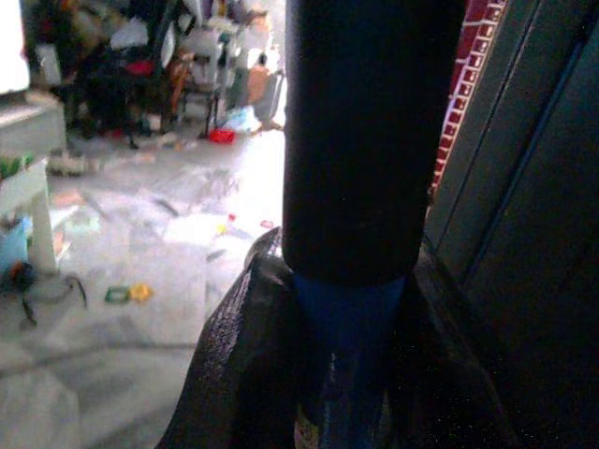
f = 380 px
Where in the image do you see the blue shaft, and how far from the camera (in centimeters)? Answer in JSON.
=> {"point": [347, 328], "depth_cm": 7}
